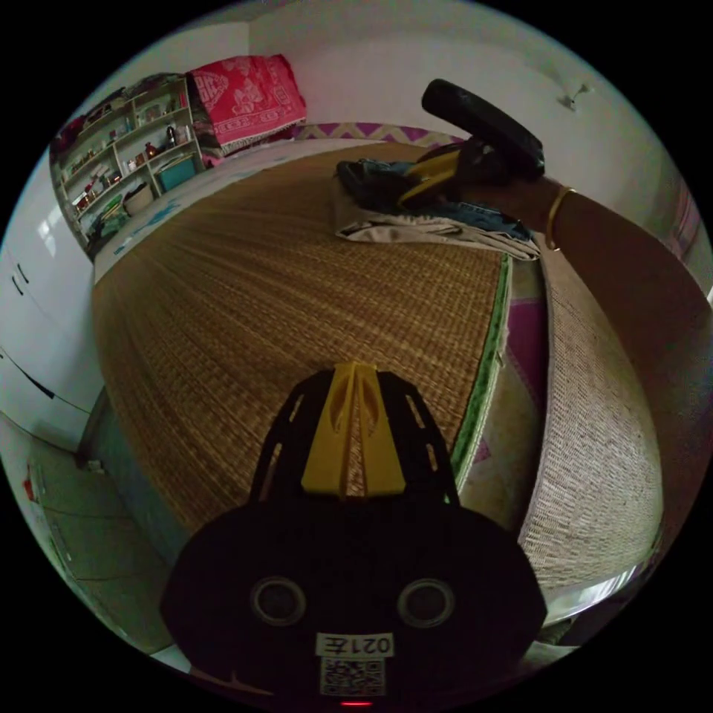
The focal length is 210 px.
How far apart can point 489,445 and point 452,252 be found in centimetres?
34.1

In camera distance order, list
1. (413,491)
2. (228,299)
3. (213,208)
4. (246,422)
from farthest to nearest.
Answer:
(213,208) → (228,299) → (246,422) → (413,491)

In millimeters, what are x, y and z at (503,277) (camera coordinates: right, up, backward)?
(271, 162, -327)

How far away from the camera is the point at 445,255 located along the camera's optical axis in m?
0.343

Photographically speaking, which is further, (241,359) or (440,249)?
(440,249)

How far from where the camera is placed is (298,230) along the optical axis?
1.215ft

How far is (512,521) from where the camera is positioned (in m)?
0.173

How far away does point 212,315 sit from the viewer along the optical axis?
0.922 feet

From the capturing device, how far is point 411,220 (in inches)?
12.87

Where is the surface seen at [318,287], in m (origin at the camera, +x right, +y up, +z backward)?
(-0.063, 0.110, -0.293)

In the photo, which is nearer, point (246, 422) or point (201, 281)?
point (246, 422)

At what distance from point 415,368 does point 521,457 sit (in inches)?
7.54

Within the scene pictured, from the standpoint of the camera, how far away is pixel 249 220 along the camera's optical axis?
42.3cm

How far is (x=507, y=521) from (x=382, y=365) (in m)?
0.257

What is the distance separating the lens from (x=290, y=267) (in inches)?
12.43

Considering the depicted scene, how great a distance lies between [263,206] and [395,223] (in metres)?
0.413

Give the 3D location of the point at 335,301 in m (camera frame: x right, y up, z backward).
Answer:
(-0.036, 0.085, -0.282)

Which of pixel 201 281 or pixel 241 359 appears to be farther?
pixel 201 281

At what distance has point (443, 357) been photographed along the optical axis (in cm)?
25.0

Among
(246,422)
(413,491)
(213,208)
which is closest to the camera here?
(413,491)

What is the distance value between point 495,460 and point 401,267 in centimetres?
31.3

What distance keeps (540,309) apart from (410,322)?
31.5 centimetres

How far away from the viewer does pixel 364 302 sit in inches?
11.13
